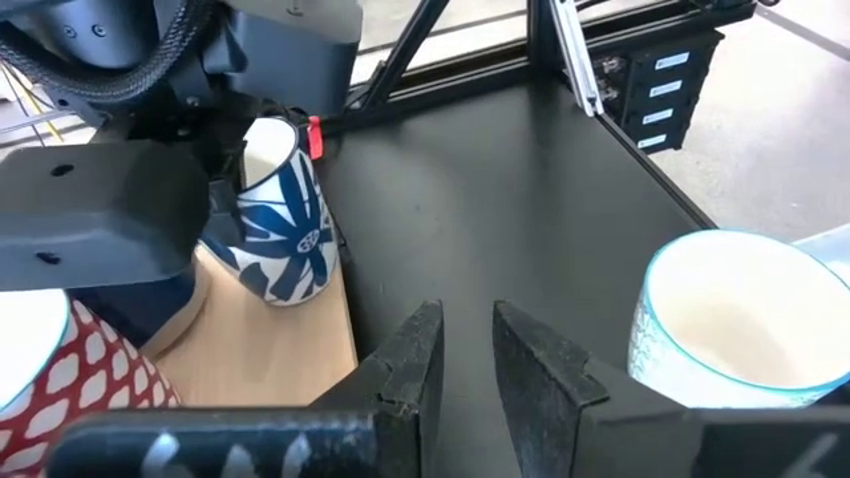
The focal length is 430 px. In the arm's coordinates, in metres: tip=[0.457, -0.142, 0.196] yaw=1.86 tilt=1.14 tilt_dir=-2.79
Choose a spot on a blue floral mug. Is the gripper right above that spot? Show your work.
Blue floral mug: pixel (283, 211)
Where the gripper would land: below the picture
Gap right in the picture ≈ -0.105 m
Gap up in the picture ≈ 0.127 m
Picture right, in the arm's axes = (cos(yaw), sin(yaw)) = (cos(1.86), sin(1.86)) = (-0.285, 0.958)
Picture up, in the arm's axes = (-sin(yaw), cos(yaw)) = (-0.958, -0.285)
Move = gap right * picture right + gap up * picture up = -0.105 * (-0.285, 0.958) + 0.127 * (-0.958, -0.285) = (-0.092, -0.137) m
New position = tip + move = (0.457, -0.142) + (-0.092, -0.137) = (0.365, -0.279) m
Length of the move = sqrt((-0.092)^2 + (-0.137)^2) = 0.165 m
Lined up (within 0.02 m)? 0.165 >= 0.02, so no
